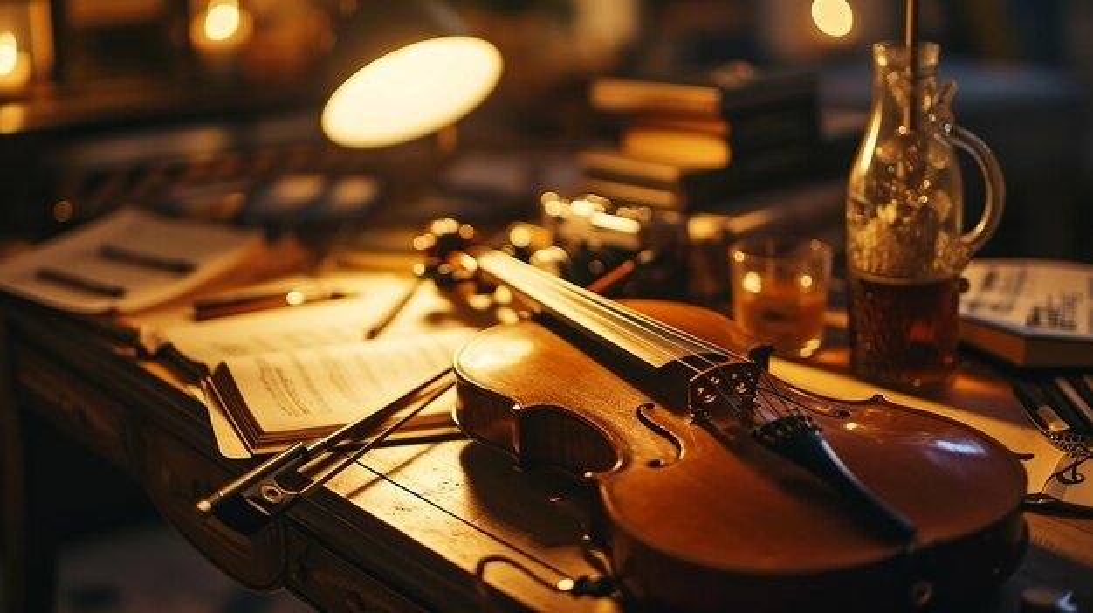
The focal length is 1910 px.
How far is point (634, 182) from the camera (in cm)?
144.4
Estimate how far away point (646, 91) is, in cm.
145.9
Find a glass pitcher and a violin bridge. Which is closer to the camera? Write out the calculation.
Glass pitcher: pixel (910, 224), depth ≈ 112.9 cm
Violin bridge: pixel (723, 390), depth ≈ 100.3 cm
Comparison: 100.3 < 112.9
Closer: violin bridge
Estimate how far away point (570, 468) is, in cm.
102.4
